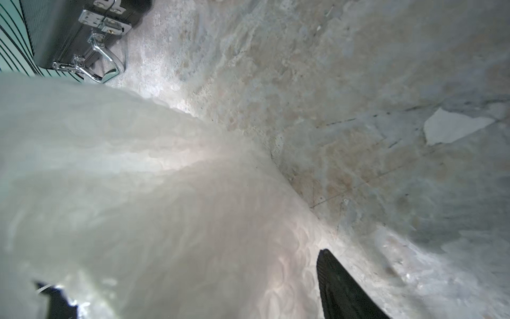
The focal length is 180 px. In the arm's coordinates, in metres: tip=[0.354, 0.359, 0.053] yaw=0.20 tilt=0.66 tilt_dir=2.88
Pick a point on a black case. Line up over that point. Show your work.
Black case: at (59, 36)
Where the gripper would land: (298, 219)
Error right in the picture ≈ -0.297 m
Error up in the picture ≈ 0.163 m
Picture right, in the arm's axes = (cos(yaw), sin(yaw)) = (cos(0.20), sin(0.20)) = (0.980, 0.199)
Picture up, in the arm's axes = (-sin(yaw), cos(yaw)) = (-0.199, 0.980)
Move = error right · picture right + error up · picture up = -0.297 · (0.980, 0.199) + 0.163 · (-0.199, 0.980) = (-0.323, 0.101) m
New position = tip + move = (0.354, 0.359) + (-0.323, 0.101) = (0.031, 0.460) m
Distance to move = √((-0.323)² + 0.101²) = 0.338 m
Already lined up (within 0.02 m)? 0.338 ≥ 0.02, so no
